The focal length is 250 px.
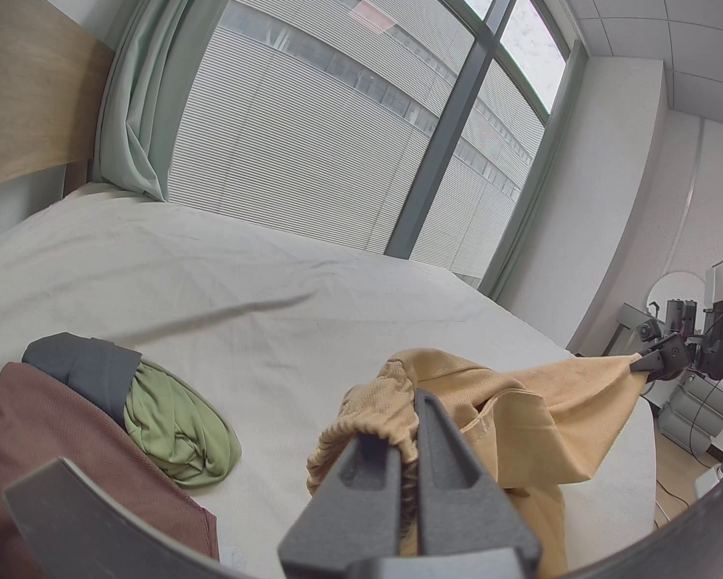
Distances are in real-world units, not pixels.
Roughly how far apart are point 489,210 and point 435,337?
1.498m

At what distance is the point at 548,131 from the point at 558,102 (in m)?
0.332

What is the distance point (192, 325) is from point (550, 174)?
2446 mm

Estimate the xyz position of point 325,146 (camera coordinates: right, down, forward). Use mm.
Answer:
(-188, -666, 1087)

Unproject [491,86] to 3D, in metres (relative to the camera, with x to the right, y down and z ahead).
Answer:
(0.843, -1.371, 1.221)

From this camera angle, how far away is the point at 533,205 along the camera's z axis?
1702 millimetres

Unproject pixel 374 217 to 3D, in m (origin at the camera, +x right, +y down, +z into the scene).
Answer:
(0.067, -0.412, 1.412)

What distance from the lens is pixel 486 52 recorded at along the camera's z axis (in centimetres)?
103.6

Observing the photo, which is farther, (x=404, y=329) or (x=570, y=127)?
(x=570, y=127)

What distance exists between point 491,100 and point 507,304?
1.626 m

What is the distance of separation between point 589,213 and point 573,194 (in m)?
0.210

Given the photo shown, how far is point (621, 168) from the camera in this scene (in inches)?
45.17

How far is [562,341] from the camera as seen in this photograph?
1.558 metres

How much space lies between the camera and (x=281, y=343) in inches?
17.33

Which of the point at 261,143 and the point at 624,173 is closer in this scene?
the point at 261,143

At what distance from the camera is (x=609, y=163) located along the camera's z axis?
122.1cm

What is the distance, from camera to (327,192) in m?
1.207

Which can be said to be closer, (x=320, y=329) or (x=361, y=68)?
(x=320, y=329)

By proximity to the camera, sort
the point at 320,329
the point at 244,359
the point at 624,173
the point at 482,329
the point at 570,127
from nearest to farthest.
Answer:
the point at 244,359 → the point at 320,329 → the point at 482,329 → the point at 624,173 → the point at 570,127

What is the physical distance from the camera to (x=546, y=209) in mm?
1666

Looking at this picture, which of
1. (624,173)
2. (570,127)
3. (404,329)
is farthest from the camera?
(570,127)

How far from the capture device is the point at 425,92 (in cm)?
115.4

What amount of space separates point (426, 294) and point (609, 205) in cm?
171.1
